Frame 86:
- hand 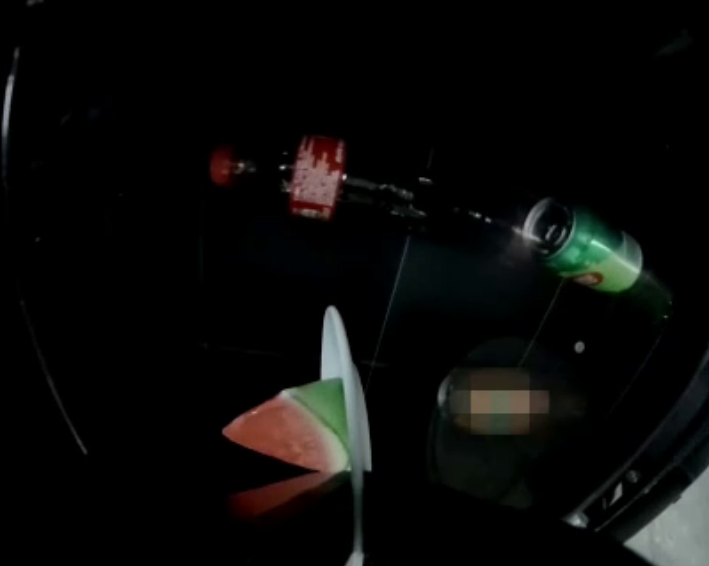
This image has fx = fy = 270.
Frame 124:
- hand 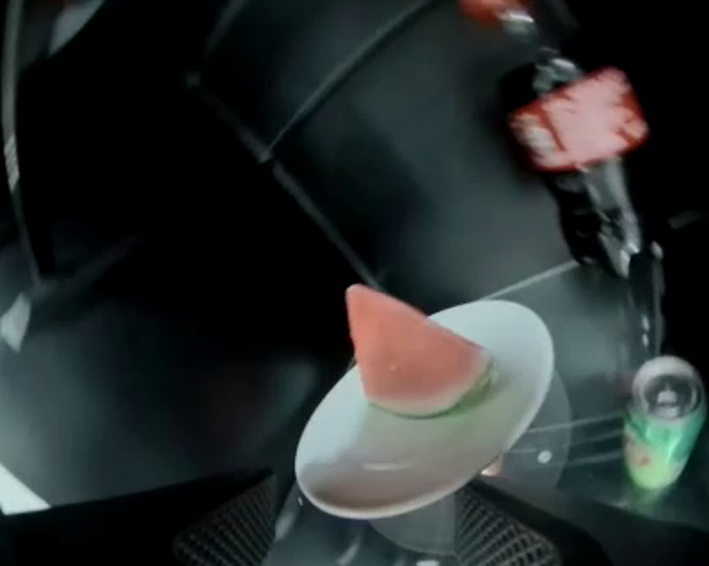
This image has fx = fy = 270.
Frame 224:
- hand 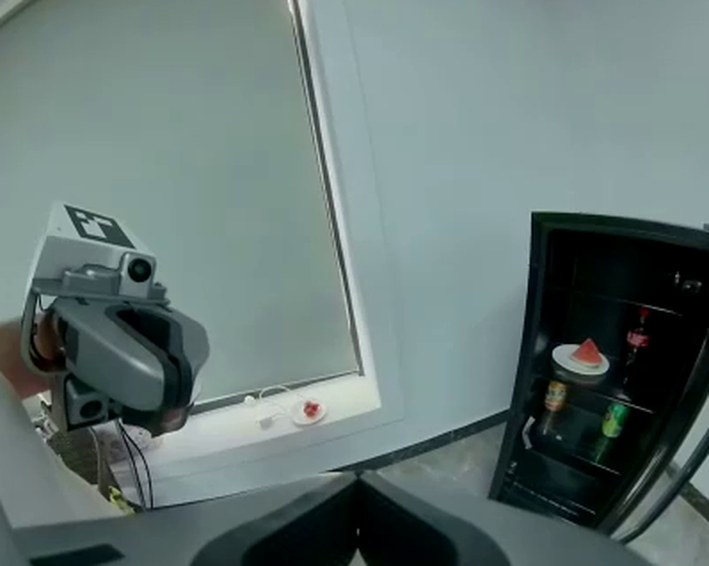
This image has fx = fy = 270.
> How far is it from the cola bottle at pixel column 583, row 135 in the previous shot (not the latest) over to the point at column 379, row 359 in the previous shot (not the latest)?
5.2 in
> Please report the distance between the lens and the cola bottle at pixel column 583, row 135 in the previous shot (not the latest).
3.5 in
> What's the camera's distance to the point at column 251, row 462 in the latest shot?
32.7 in
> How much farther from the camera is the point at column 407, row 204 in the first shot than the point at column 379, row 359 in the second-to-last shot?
3.3 in
